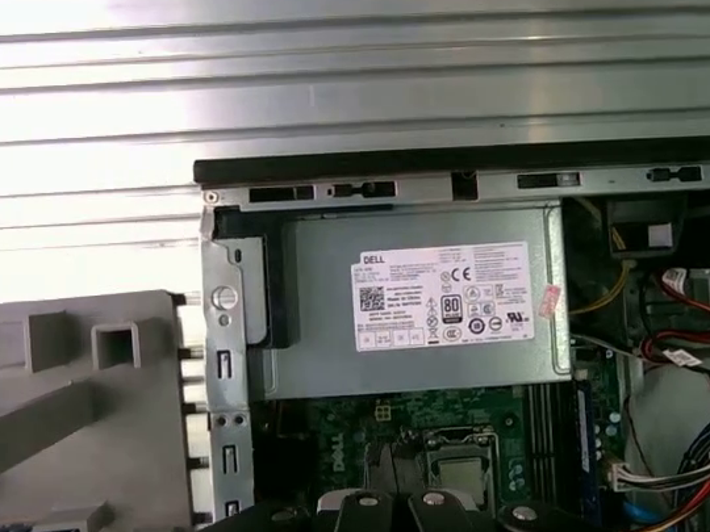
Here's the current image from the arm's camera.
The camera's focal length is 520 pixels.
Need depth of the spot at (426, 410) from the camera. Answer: I'd say 365 mm.
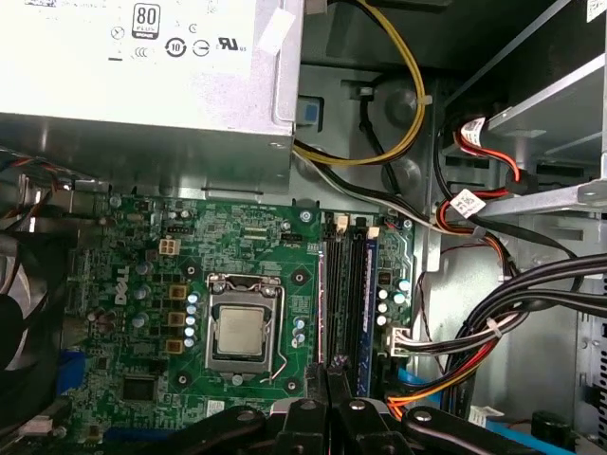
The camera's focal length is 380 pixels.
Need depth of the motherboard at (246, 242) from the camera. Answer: I'd say 263 mm.
